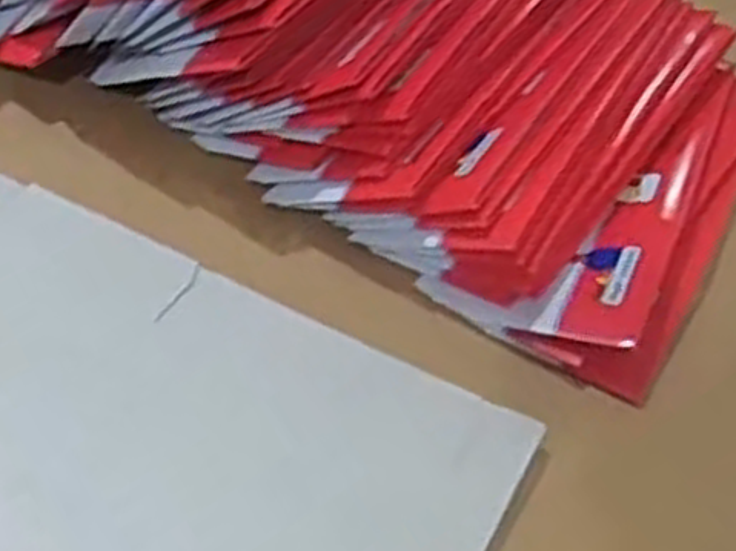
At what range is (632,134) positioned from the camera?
74.2 cm

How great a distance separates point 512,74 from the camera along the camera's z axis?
0.70m

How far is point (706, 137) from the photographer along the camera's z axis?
783mm

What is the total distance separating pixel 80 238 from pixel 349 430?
7.81 inches

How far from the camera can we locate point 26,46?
71.2cm

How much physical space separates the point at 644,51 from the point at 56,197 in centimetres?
39.5

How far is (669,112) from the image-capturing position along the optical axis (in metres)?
0.77

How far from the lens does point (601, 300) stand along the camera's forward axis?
0.65 metres

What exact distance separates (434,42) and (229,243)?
0.17 meters

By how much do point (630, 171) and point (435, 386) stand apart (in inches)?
8.79

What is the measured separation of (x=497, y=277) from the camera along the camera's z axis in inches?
25.14

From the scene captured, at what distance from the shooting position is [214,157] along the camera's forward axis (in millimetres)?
710

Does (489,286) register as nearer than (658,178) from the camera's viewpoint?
Yes

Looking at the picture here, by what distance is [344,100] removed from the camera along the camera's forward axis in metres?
0.64

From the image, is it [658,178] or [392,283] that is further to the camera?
[658,178]

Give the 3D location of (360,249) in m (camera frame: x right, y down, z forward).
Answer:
(-0.005, -0.016, 0.675)

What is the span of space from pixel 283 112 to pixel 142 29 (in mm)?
95

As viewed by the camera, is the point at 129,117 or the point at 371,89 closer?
the point at 371,89

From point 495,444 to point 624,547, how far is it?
3.09 inches

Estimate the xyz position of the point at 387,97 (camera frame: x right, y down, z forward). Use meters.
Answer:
(0.011, -0.101, 0.647)

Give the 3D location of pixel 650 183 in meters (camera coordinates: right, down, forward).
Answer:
(0.178, -0.059, 0.737)
